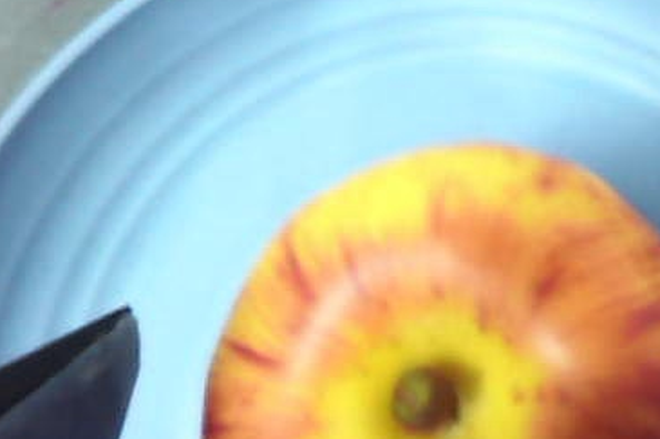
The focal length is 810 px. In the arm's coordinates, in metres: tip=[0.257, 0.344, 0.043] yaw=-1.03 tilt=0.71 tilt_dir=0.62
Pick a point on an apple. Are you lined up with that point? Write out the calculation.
Apple: pixel (469, 374)
Spot straight below the gripper: (429, 329)
Gap right in the picture: about 0.006 m
Gap up in the picture: about -0.011 m
Picture right, in the arm's axes = (cos(yaw), sin(yaw)) = (cos(-1.03), sin(-1.03)) = (0.515, -0.857)
Picture up, in the arm's axes = (-sin(yaw), cos(yaw)) = (0.857, 0.515)
Move = gap right * picture right + gap up * picture up = 0.006 * (0.515, -0.857) + (-0.011) * (0.857, 0.515) = (-0.006, -0.011) m
New position = tip + move = (0.257, 0.344) + (-0.006, -0.011) = (0.251, 0.333) m
Distance to move = sqrt((-0.006)^2 + (-0.011)^2) = 0.013 m
Lined up (within 0.02 m)? 0.013 < 0.02, so yes
